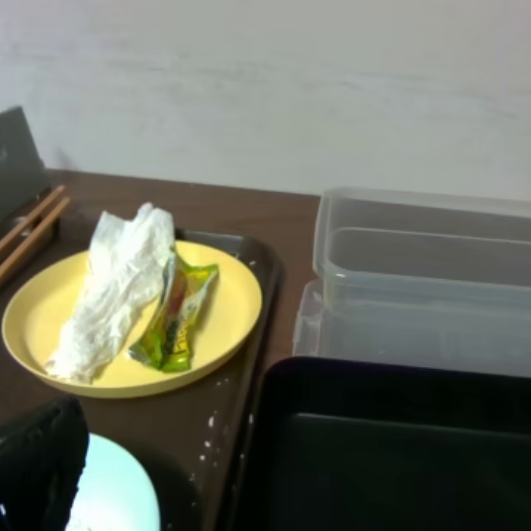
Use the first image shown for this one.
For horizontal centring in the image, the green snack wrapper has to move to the right.
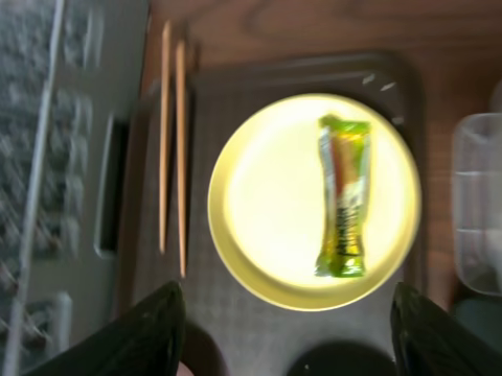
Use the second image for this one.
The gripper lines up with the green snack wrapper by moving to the right.
